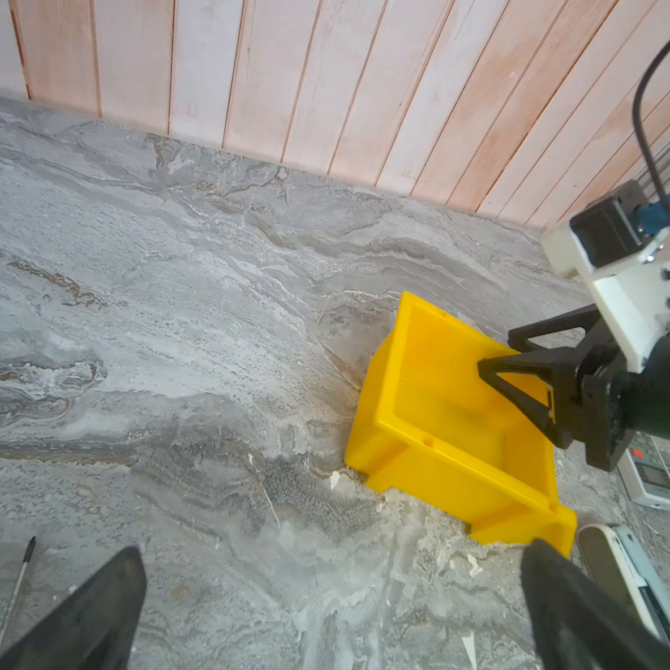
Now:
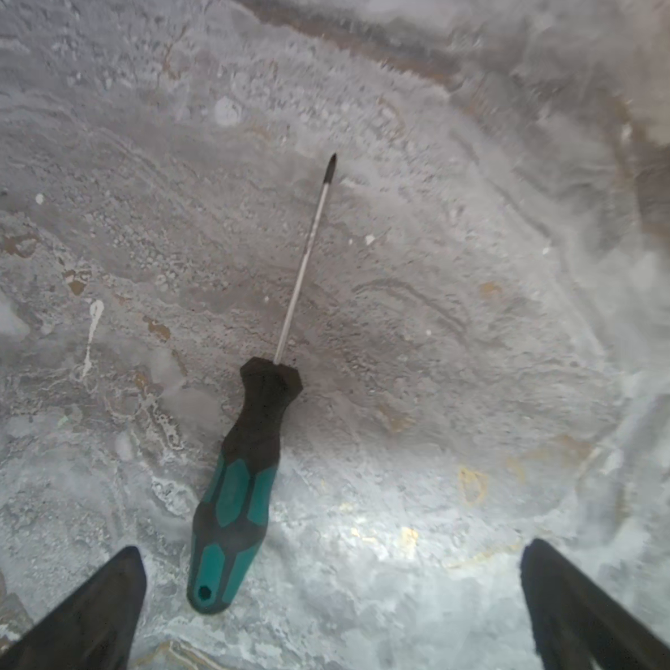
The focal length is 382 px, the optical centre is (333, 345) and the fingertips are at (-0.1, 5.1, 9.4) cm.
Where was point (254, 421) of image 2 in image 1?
out of view
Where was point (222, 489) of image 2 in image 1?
out of view
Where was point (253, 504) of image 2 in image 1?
out of view
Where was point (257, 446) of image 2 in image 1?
out of view
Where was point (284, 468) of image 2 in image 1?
out of view
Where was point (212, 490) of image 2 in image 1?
out of view
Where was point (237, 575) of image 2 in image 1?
out of view
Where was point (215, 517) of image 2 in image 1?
out of view
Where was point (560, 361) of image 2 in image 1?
[247, 625]
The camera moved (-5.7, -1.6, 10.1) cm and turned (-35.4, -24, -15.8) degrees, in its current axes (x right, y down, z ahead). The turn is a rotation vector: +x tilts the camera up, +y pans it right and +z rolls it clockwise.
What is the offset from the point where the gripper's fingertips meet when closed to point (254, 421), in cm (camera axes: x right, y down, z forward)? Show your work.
In image 1: out of view, so can't triangulate
Depth by eye ~ 13.2 cm
Right of the camera ~ -2.7 cm
Down from the camera ~ 2.4 cm
Offset = (right, down, depth) - fingertips = (-2.7, 2.4, 13.2) - (-0.1, 5.1, 9.4) = (-2.6, -2.7, 3.8) cm
Would the fingertips close on that exact spot? no
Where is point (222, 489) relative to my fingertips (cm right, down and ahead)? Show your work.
In image 1: out of view, so can't triangulate
Depth by eye ~ 13.0 cm
Right of the camera ~ -3.8 cm
Down from the camera ~ 4.6 cm
Offset = (right, down, depth) - fingertips = (-3.8, 4.6, 13.0) - (-0.1, 5.1, 9.4) = (-3.7, -0.5, 3.6) cm
Would the fingertips close on that exact spot? no
